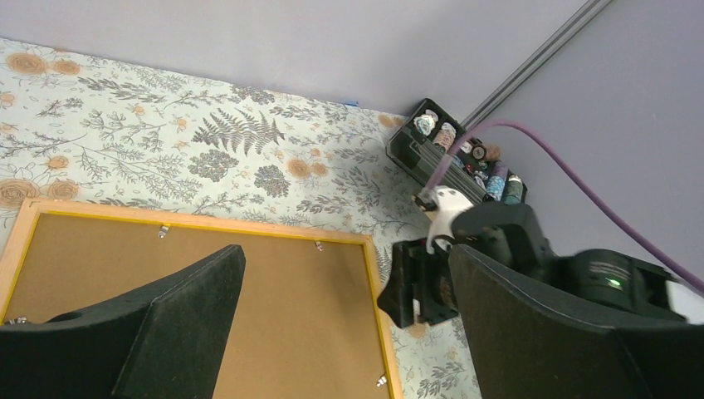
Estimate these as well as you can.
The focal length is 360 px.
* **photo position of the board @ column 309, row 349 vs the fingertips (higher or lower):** lower
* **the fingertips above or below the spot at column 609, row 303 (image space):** above
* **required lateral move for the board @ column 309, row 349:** left
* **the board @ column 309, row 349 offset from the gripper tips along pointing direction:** 66 millimeters
